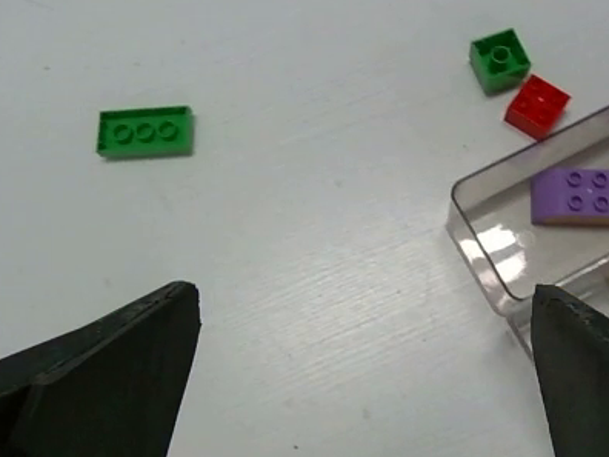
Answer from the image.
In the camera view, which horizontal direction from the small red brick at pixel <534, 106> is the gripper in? Left.
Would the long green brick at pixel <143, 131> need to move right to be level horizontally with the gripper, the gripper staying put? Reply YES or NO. YES.
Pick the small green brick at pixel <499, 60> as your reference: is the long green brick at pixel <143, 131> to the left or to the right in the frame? Left.
